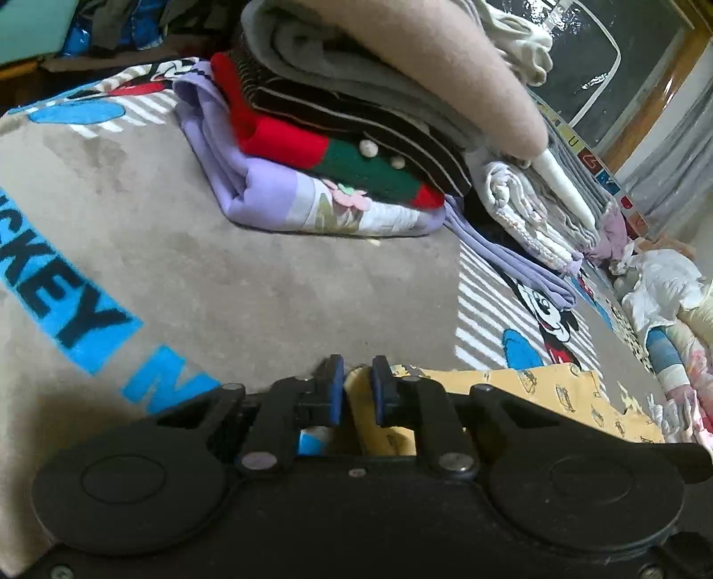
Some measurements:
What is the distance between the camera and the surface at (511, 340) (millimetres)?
The distance from the camera to the surface at (511, 340) is 281mm.
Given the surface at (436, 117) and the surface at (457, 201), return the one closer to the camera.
Between the surface at (436, 117) and the surface at (457, 201), the one more in the foreground is the surface at (436, 117).
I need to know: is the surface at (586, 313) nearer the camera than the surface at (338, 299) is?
Nope
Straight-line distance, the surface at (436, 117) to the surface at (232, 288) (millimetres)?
The surface at (436, 117) and the surface at (232, 288) are 178mm apart.
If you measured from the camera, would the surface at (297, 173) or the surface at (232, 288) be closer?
Comparing how far the surface at (297, 173) and the surface at (232, 288) are from the camera, the nearer is the surface at (232, 288).
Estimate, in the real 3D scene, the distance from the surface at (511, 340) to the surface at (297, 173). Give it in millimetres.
A straight line from the surface at (511, 340) to the surface at (297, 173) would be 232mm long.
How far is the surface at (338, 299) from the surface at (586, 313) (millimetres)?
From the surface at (338, 299) to the surface at (586, 313) it is 568mm.
